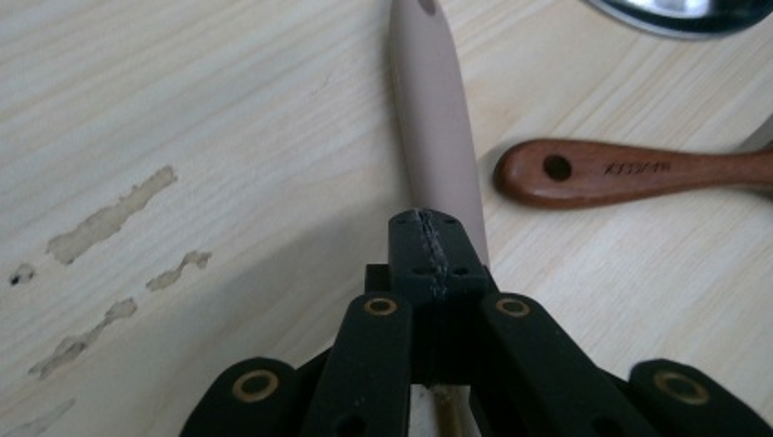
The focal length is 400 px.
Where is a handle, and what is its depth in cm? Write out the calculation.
Pixel: (556, 173)
Edges: (633, 148), (633, 199)
Apparent span = 199 - 148 = 51 px
True span ≈ 1.7 cm
Distance from the camera = focal length × true span / apparent span = 400 × 1.7 / 51 = 13.3 cm
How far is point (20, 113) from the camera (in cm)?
11.1
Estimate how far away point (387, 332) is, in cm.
6.5
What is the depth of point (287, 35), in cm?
13.0
